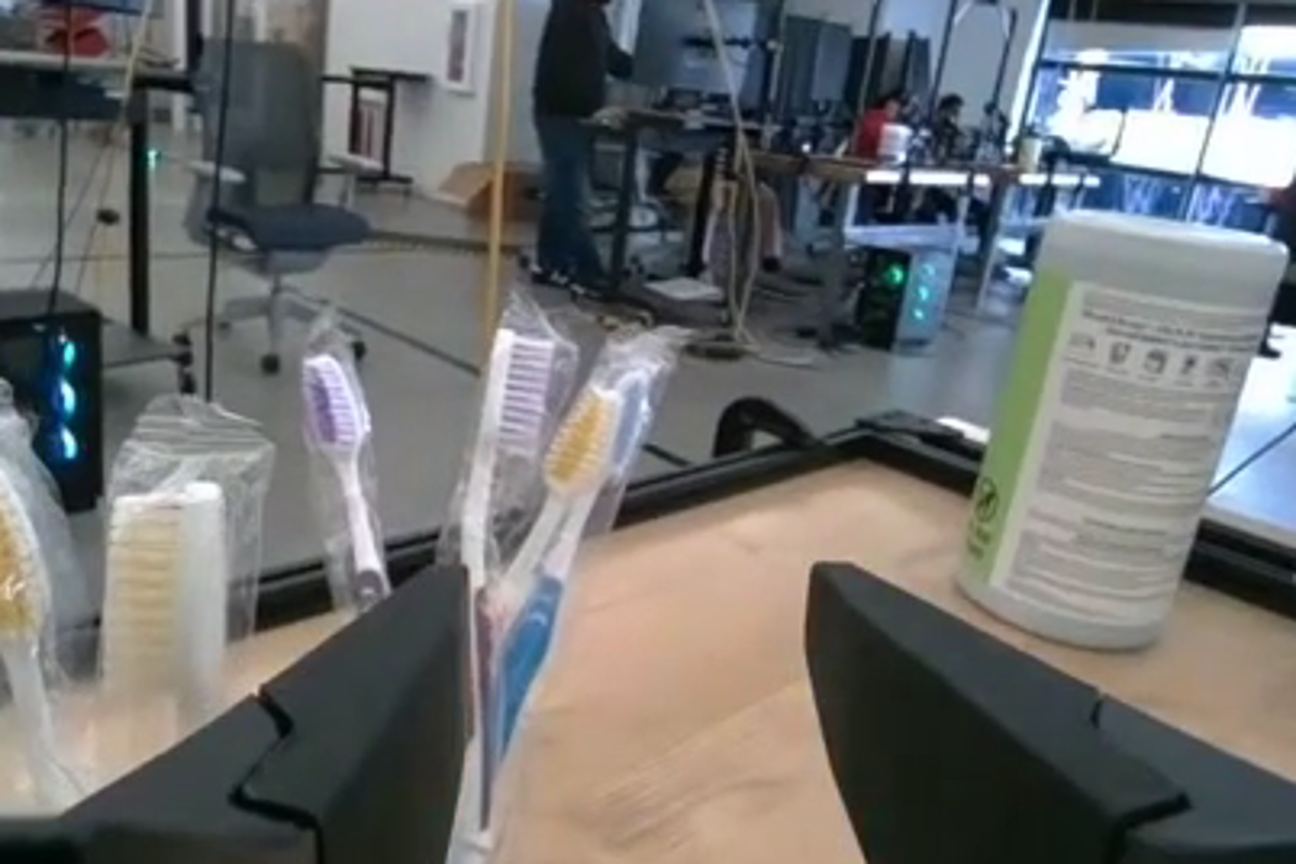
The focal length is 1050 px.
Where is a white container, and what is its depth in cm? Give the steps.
Pixel: (1149, 307)
Edges: (1055, 636), (1173, 223)
Size in the image = sqrt((1173 - 1055)**2 + (636 - 223)**2) = 430 px
Actual size ~ 21.0 cm
Distance = focal length * actual size / size in the image = 1050 * 21.0 / 430 = 51.3 cm
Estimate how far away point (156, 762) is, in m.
0.07
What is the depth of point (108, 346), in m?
3.08
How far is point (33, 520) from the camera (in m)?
0.18
